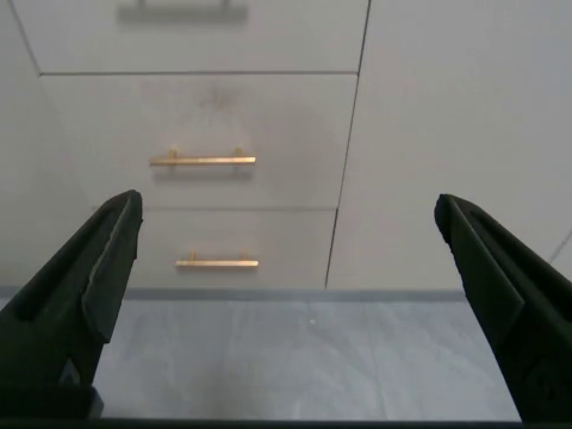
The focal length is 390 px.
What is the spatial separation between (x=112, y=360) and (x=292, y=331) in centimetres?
34.5

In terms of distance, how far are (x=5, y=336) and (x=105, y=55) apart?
1.546 feet

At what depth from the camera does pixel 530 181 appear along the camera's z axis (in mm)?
634

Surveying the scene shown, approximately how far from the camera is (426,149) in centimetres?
58.0

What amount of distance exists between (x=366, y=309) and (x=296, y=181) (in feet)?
1.164

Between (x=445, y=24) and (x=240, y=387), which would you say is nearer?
(x=445, y=24)

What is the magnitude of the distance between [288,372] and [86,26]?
0.620 m

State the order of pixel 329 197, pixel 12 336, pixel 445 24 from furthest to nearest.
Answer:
pixel 329 197, pixel 445 24, pixel 12 336

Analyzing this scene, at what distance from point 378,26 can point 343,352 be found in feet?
1.835

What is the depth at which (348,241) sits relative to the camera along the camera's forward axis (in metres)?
0.718

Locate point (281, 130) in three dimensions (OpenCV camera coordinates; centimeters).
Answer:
(-0.7, -11.7, 54.3)

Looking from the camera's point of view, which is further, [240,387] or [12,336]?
[240,387]

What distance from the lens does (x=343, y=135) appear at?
1.819ft

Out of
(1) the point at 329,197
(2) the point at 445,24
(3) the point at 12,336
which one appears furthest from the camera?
(1) the point at 329,197

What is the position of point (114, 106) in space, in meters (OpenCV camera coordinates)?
(-0.228, -0.144, 0.506)

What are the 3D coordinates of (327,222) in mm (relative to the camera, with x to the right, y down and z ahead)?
(69, 13, 679)

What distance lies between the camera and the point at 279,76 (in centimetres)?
48.7

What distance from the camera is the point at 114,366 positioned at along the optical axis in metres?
0.704

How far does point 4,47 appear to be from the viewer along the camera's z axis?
44.4 cm

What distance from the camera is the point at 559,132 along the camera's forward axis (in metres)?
0.570

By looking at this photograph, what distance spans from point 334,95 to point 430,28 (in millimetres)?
132

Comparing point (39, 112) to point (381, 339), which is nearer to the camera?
point (39, 112)

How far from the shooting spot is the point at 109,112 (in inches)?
20.12
